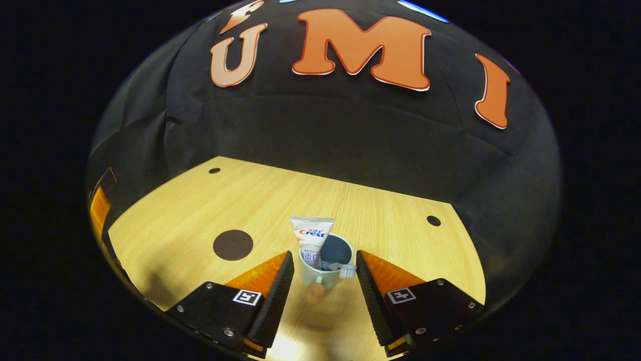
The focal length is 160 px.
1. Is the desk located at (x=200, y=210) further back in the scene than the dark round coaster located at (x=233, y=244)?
yep
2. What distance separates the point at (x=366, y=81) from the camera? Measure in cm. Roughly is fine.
30 cm
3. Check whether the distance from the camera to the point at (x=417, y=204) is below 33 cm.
nope
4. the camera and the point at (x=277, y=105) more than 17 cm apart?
yep
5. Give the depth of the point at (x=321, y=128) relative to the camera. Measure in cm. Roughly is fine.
43 cm
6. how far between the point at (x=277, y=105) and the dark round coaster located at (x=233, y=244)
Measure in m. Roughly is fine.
0.43 m
